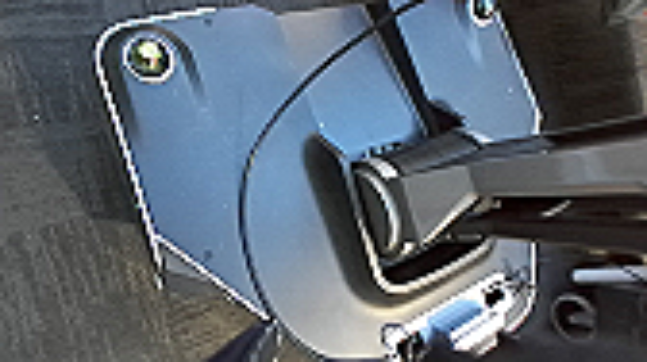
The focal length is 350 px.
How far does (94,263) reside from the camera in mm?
591

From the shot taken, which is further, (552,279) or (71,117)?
(552,279)

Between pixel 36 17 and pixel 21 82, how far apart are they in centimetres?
12.1

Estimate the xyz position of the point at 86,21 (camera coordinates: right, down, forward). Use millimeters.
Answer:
(-422, -308, 623)

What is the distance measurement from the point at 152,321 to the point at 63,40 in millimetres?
524

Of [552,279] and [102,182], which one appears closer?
[102,182]

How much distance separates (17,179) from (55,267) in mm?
158

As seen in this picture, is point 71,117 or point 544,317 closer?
point 71,117

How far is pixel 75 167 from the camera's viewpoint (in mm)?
592

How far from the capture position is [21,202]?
0.56 m

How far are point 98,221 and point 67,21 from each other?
0.36 metres

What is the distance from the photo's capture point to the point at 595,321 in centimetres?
98.9

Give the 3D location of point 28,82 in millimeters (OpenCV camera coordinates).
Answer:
(-490, -182, 579)

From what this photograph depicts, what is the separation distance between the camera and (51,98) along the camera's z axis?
59.0 centimetres

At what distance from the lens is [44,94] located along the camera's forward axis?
1.923 ft

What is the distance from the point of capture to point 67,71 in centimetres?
60.3

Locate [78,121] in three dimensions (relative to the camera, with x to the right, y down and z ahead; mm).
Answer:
(-420, -121, 601)

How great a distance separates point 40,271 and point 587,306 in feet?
4.36

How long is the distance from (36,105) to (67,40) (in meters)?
0.13

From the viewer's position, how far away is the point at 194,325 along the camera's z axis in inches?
25.44

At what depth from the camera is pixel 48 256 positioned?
0.57 m
